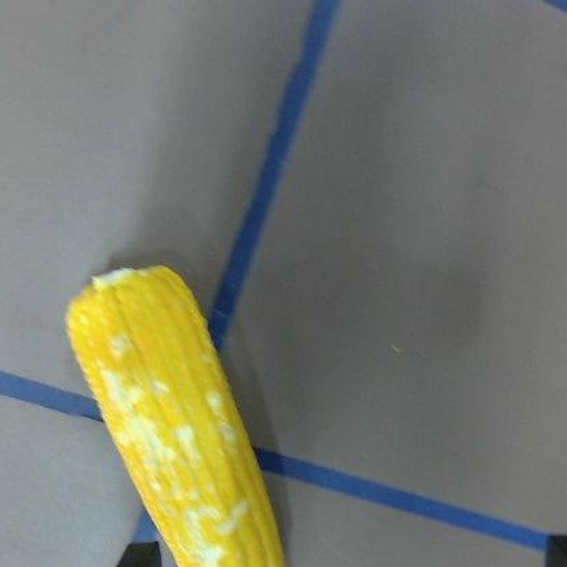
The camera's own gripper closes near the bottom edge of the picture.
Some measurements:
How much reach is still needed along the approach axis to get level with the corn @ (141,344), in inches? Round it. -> about 3 in
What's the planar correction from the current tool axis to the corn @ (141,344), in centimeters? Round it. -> 7 cm to the left and 4 cm up
